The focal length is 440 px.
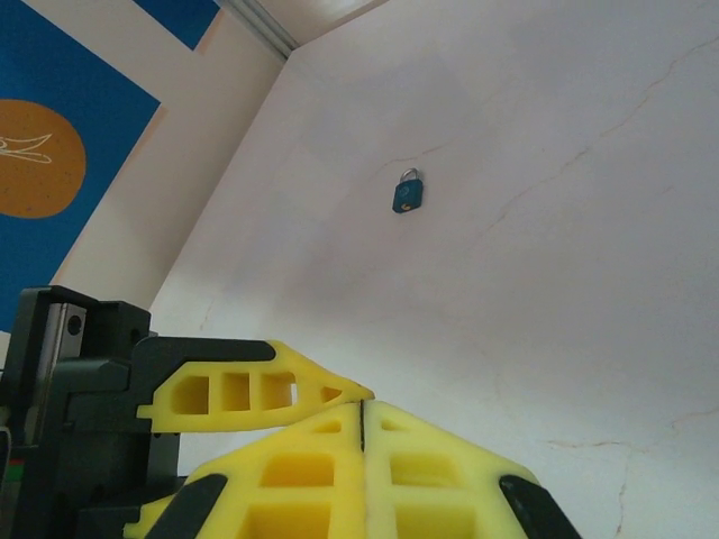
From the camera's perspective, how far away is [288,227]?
0.503 meters

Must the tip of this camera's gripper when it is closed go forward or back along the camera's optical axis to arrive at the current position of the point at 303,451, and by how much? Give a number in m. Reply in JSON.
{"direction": "back", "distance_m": 0.023}

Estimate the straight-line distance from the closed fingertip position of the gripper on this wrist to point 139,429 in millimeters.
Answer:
64

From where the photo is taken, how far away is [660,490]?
182 millimetres

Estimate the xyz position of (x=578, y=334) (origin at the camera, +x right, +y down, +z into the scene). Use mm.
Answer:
(118, 34, 234)

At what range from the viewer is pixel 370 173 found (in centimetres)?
44.2

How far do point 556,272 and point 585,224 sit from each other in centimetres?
3.4

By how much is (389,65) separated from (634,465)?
0.476 meters

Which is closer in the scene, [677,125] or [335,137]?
[677,125]

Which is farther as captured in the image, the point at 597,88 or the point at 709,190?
the point at 597,88

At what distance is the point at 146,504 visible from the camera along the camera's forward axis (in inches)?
4.48

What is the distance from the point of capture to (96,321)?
0.488 feet

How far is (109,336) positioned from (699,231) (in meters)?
0.266

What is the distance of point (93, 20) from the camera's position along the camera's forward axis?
2.110 ft

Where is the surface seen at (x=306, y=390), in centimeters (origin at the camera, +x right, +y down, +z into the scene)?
(-1.5, 3.6, 13.2)

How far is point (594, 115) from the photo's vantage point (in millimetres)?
291

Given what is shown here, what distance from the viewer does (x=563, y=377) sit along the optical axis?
0.228 m

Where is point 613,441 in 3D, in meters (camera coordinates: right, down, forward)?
(0.118, 0.079, 0.200)

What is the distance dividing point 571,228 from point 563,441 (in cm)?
12.3

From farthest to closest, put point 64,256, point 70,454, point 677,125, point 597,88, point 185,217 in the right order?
point 185,217, point 64,256, point 597,88, point 677,125, point 70,454

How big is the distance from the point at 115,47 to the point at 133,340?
0.688 metres

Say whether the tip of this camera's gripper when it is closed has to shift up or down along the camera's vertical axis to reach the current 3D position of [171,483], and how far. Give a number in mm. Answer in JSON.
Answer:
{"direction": "down", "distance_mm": 38}

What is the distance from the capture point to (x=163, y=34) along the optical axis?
2.306 ft

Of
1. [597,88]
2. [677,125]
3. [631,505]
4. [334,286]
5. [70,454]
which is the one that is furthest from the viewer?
[334,286]

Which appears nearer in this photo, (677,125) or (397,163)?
(677,125)

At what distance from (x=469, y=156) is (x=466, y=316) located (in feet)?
0.464

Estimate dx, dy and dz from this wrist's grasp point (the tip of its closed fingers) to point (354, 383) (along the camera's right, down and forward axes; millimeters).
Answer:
(-2, 1, 41)
